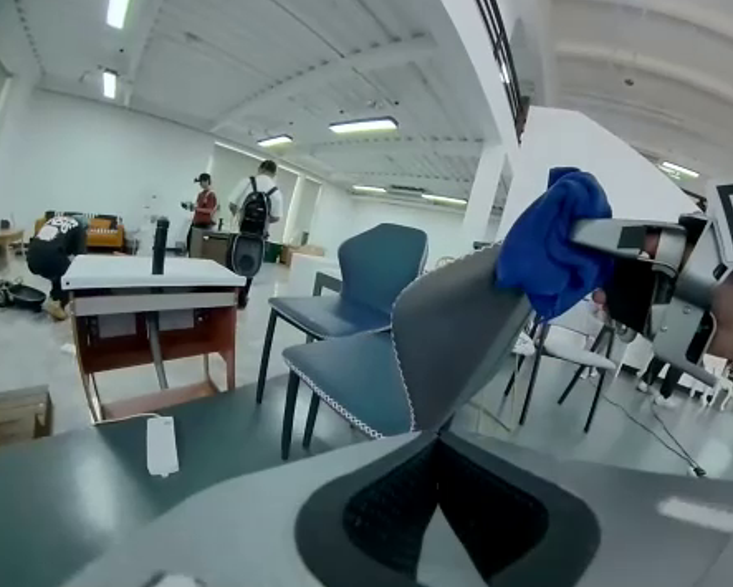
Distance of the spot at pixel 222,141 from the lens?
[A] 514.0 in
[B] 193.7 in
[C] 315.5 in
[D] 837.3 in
B
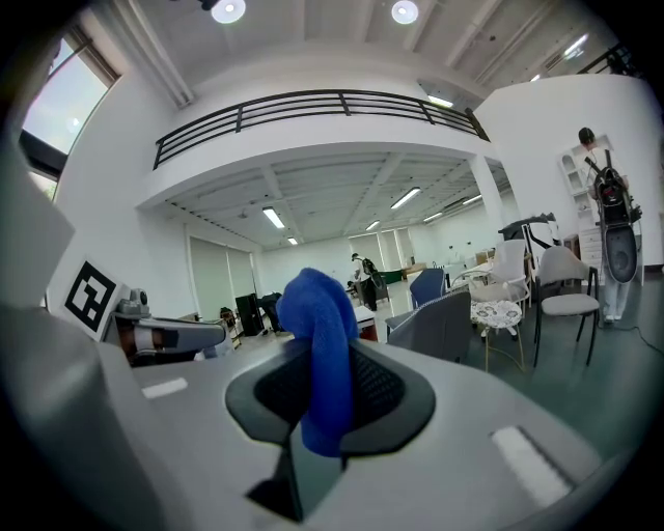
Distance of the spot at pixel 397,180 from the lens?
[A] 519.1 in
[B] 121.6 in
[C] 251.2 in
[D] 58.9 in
B
